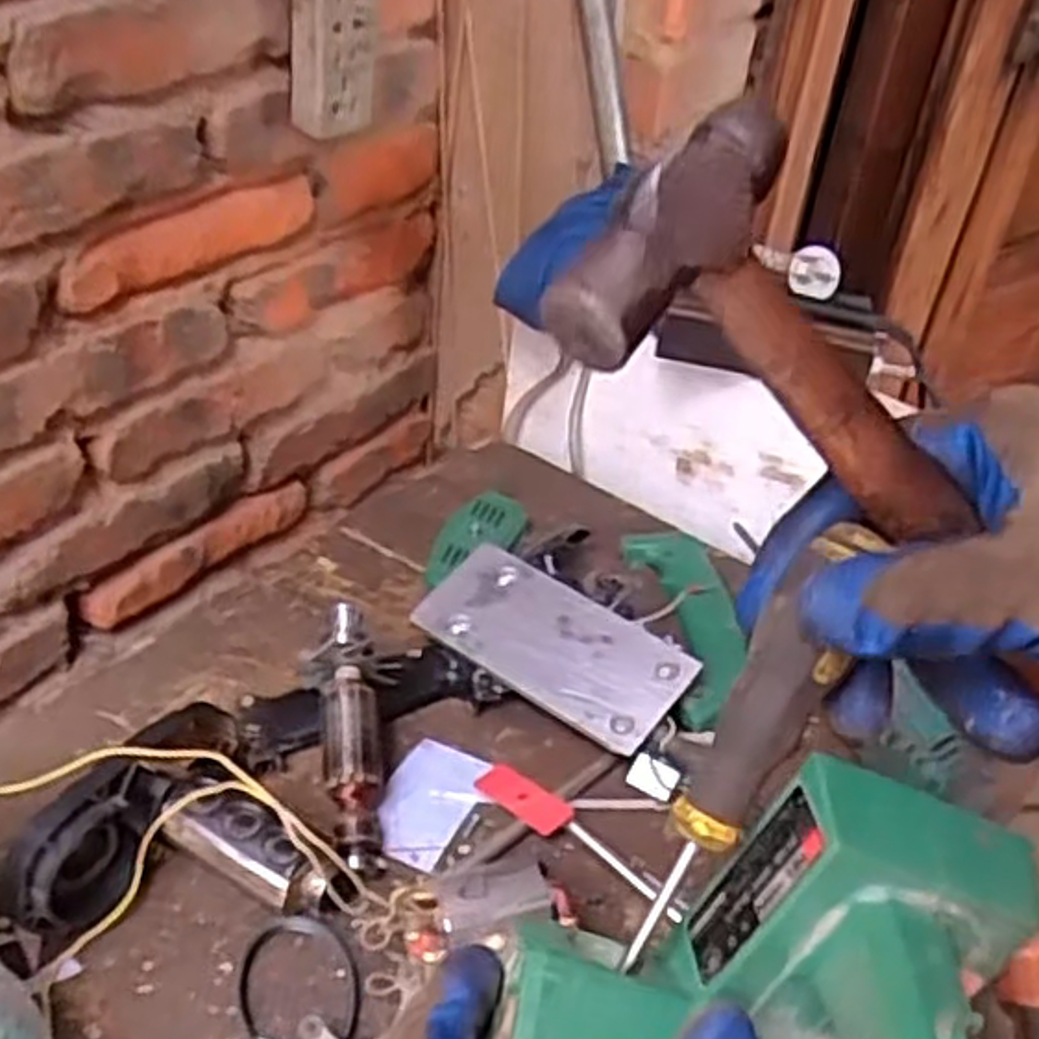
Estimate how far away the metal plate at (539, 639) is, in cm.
70.3
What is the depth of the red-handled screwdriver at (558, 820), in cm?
62.7
